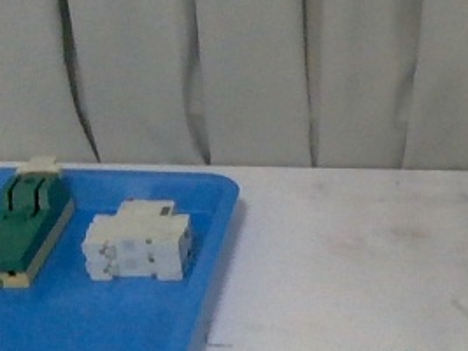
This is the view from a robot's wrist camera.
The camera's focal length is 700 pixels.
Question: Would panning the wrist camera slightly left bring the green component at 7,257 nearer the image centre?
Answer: Yes.

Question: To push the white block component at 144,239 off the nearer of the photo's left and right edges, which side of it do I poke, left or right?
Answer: Right.

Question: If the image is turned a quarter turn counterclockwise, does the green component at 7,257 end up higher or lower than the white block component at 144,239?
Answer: Lower.

